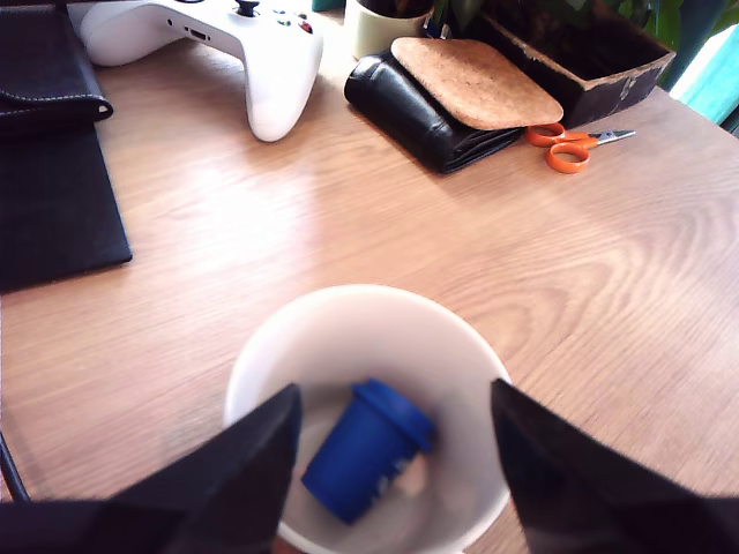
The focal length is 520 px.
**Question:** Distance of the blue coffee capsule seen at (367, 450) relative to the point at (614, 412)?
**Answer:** 14.1 centimeters.

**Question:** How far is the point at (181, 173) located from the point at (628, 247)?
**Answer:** 27.8 centimeters.

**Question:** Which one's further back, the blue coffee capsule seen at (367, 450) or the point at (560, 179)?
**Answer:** The point at (560, 179).

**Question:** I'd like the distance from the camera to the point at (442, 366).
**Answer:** 17.4 centimeters.

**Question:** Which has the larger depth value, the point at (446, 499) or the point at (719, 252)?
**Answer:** The point at (719, 252).

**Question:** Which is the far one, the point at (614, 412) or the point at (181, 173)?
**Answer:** The point at (181, 173).

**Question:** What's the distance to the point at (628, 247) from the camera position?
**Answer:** 33.2 centimeters.

